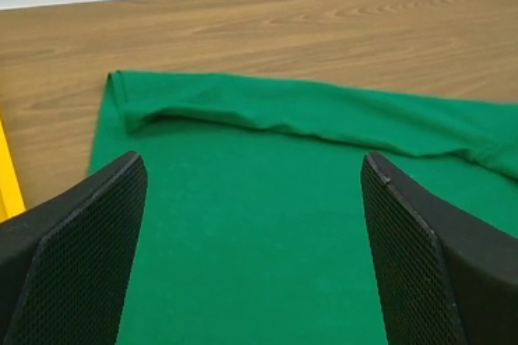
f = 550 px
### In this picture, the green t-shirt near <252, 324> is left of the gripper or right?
The answer is left.

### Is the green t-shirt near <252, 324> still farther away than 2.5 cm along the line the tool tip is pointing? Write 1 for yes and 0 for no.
1

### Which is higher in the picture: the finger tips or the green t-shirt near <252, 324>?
In the picture, the finger tips appear higher than the green t-shirt near <252, 324>.

